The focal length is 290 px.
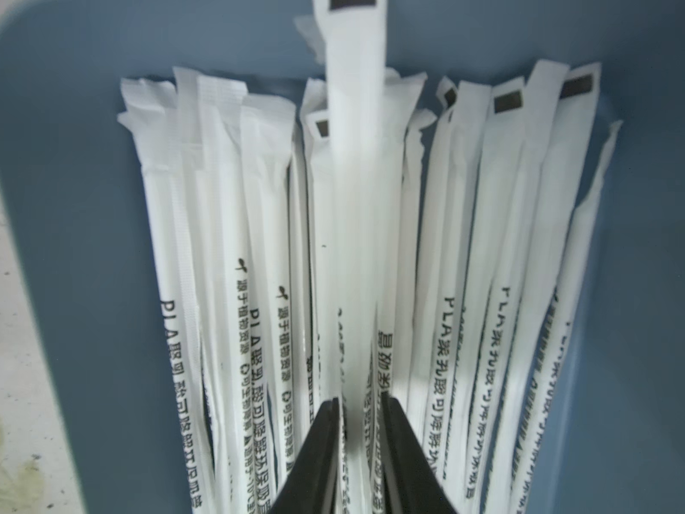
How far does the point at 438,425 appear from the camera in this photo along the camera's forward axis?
0.379 ft

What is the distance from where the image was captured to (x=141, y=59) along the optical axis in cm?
8.6

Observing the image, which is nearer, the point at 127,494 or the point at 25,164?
the point at 25,164

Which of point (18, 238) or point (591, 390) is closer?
point (18, 238)

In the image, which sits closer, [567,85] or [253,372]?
[567,85]

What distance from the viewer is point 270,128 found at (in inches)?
3.60

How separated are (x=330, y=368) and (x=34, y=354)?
0.138 metres

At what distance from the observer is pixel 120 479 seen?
107 millimetres

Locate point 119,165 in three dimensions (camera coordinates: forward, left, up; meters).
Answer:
(0.100, 0.075, 0.029)

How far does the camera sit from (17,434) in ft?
0.486

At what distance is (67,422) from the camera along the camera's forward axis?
9.0 cm

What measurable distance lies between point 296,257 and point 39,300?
0.070 m

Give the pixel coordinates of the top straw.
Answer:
[353, 156]

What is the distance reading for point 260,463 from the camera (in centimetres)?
12.4

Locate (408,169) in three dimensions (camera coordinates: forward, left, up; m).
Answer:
(0.094, -0.022, 0.027)

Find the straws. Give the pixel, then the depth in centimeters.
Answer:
(260,231), 10.1 centimeters

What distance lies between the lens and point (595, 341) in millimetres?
107

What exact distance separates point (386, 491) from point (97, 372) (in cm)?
9.6

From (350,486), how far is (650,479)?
10.0cm
